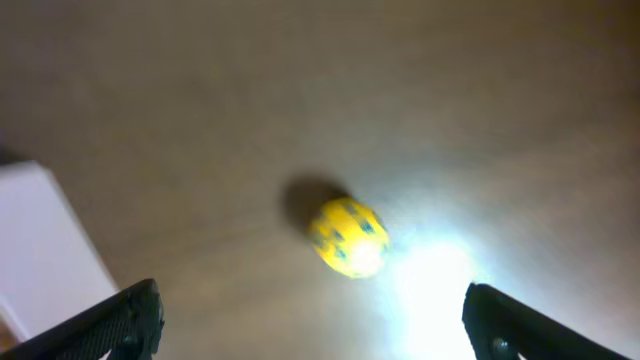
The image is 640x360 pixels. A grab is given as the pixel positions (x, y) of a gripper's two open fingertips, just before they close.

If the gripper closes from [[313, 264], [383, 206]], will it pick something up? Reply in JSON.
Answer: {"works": true}

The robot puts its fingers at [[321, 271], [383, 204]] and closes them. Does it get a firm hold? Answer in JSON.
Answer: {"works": true}

